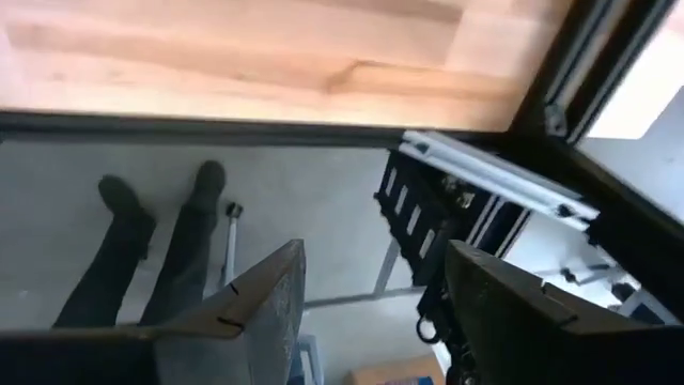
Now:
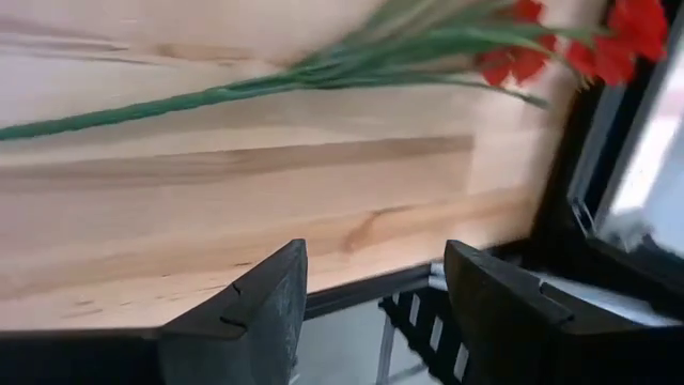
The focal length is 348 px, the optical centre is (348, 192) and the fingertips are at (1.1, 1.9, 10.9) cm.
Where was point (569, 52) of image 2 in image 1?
out of view
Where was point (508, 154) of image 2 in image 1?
[496, 39]
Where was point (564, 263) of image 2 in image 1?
[534, 161]
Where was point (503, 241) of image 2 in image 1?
[481, 129]
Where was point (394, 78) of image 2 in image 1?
out of view
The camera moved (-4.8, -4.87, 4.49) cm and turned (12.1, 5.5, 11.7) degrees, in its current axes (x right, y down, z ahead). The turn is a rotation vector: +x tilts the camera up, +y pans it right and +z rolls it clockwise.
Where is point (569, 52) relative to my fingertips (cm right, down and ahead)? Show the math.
In image 1: out of view, so can't triangulate
Depth by eye ≈ 17.5 cm
Right of the camera = (x - centre x) · depth / focal length = (569 - 348) · 17.5 / 348 = 11.1 cm
Down from the camera = (y - centre y) · depth / focal length = (52 - 192) · 17.5 / 348 = -7.0 cm
Offset = (right, down, depth) - fingertips = (11.1, -7.0, 17.5) - (1.1, 1.9, 10.9) = (10.0, -8.9, 6.6) cm
Between the fingers? no
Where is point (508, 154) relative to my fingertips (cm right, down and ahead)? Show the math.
In image 1: (496, 39)
Lens distortion: small
Corrected for the turn = (496, 39) rotated by (-12.1, -5.5, -11.7) degrees = (426, 103)
Disparity in x = 426 - 508 = -82 px
Pixels from centre = 426 - 348 = 78 px
Depth = (focal length · move right - pixels from centre · move ahead) / disparity = (348 · (-4.8) - 78 · 4.49) / (-82) = (-1670.4 - 350.22) / (-82) = -2020.62 / (-82) = 24.6 cm
Right of the camera = (x - centre x) · depth / focal length = (508 - 348) · 24.6 / 348 = 11.3 cm
Down from the camera = (y - centre y) · depth / focal length = (154 - 192) · 24.6 / 348 = -2.7 cm
Offset = (right, down, depth) - fingertips = (11.3, -2.7, 24.6) - (1.1, 1.9, 10.9) = (10.2, -4.6, 13.7) cm
Between the fingers? no
